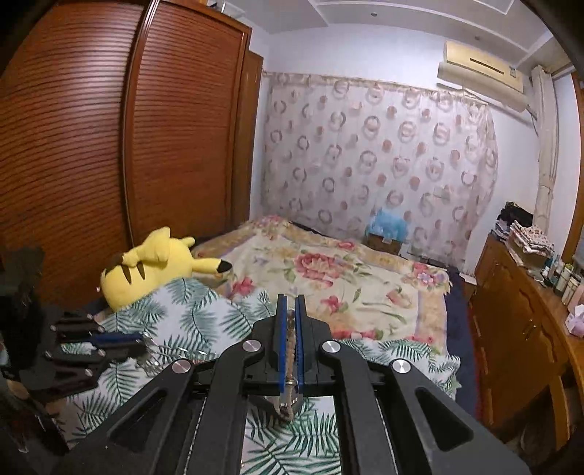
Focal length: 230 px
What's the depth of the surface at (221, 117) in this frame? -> Approx. 1.126 m
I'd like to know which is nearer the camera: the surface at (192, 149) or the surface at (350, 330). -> The surface at (350, 330)
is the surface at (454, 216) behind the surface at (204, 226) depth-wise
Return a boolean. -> True
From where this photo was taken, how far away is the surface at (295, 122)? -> Approx. 1.981 m
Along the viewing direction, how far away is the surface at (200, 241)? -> Approx. 1.191 m
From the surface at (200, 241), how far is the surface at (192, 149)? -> Approx. 0.512 m
